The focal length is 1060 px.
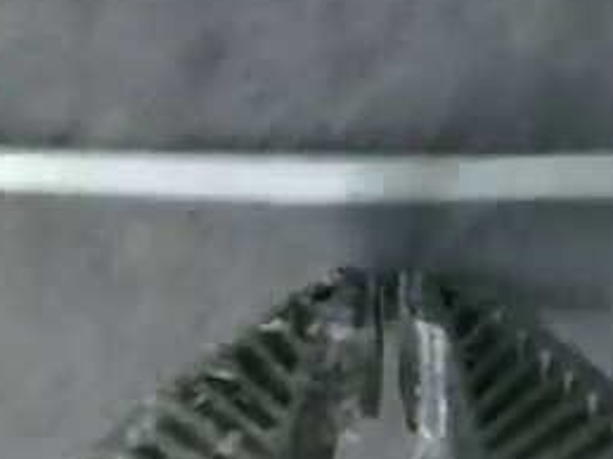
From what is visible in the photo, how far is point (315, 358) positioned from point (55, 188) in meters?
0.042

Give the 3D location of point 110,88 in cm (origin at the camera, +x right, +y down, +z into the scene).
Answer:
(-2.2, -1.6, 12.4)

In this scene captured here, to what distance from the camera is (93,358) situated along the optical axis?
0.504 feet

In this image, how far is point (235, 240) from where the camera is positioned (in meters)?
0.136

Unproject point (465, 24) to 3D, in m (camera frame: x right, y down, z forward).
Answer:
(0.016, -0.021, 0.108)

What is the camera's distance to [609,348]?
0.136 m

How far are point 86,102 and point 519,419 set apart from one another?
6.0cm

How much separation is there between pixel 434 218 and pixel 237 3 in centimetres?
3.5

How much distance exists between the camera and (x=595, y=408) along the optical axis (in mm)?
103

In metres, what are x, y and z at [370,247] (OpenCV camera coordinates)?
(0.008, 0.002, 0.132)

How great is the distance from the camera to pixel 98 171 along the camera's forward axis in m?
0.133

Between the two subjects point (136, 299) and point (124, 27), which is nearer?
point (124, 27)

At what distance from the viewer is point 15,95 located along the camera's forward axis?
12.8 cm

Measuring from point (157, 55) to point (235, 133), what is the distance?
0.040ft

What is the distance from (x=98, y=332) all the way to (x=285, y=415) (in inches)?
1.98

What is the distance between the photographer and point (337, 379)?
0.121 metres

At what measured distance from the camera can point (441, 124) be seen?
0.117 metres

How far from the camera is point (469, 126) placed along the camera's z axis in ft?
0.382
